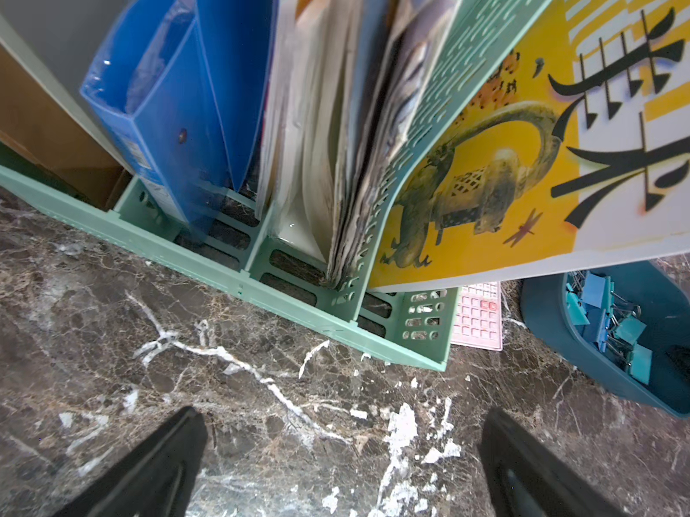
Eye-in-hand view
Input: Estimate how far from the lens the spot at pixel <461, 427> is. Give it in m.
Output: 0.313 meters
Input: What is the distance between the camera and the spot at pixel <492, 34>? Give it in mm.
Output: 183 millimeters
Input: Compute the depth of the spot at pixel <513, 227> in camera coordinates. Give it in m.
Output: 0.178 meters
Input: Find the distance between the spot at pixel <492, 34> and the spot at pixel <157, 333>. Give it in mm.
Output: 317 millimeters
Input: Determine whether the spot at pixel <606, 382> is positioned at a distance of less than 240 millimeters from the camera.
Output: no
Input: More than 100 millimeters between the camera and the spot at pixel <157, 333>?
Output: yes
